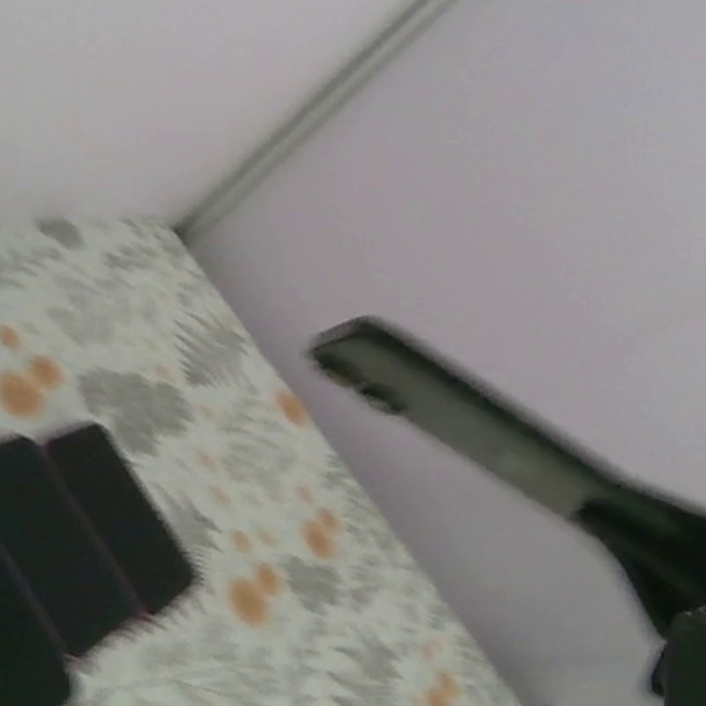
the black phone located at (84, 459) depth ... 551 mm.
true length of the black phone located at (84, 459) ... 141 mm.
